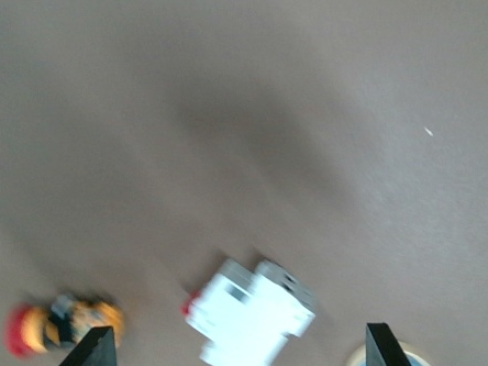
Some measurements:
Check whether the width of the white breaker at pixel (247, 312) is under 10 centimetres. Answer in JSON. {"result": true}
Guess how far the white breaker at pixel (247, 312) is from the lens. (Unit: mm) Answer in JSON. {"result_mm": 287}
